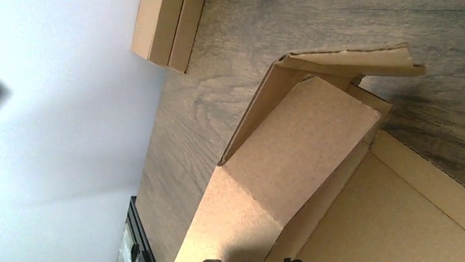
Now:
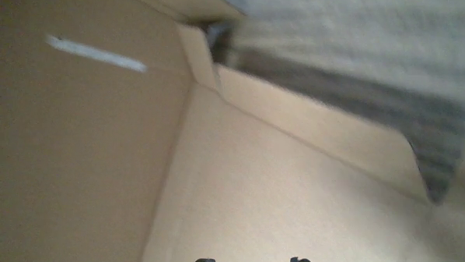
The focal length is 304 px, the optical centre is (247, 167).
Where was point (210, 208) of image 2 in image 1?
[315, 254]
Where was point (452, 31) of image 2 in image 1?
out of view
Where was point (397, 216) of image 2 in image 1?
out of view
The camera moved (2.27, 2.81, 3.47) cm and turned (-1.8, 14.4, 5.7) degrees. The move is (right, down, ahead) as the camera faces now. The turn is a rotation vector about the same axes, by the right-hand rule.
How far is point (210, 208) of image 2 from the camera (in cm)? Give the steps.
In image 1: (315, 254)
Lens distortion: small
Corrected for the turn = (315, 254) rotated by (1.8, -14.4, -5.7) degrees = (245, 238)
Shift in x = 245 − 210 = 35 px
Pixels from centre = 245 − 247 = -2 px
Depth = (focal length × move right − pixels from centre × move ahead) / shift = (304 × 2.27 − (-2) × 3.47) / 35 = (690.08 − (-6.94)) / 35 = 697.02 / 35 = 19.9 cm
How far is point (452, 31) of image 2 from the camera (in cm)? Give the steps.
In image 1: out of view, so can't triangulate
Estimated depth ≈ 10.7 cm
